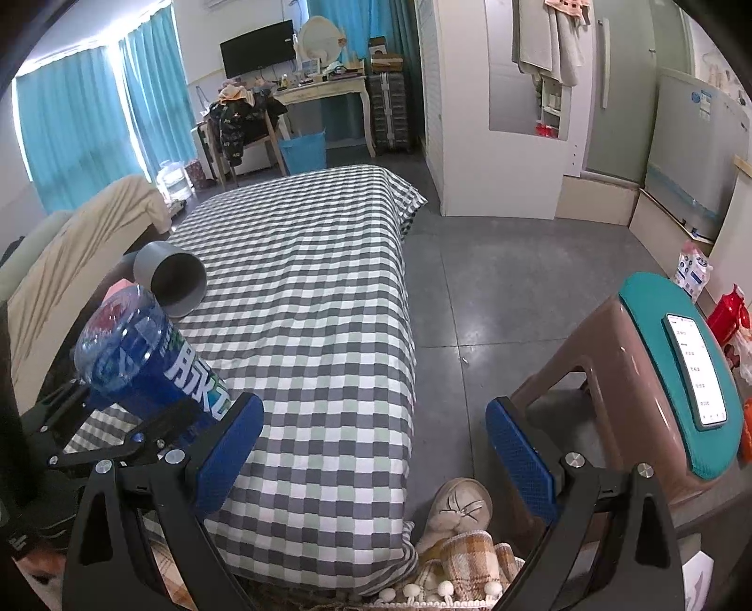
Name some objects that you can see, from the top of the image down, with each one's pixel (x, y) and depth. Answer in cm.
black suitcase: [387, 91]; 168.9 cm
blue trash bin: [302, 154]; 175.3 cm
gray cylindrical cup: [177, 278]; 28.6 cm
beige shoe: [461, 505]; 40.7 cm

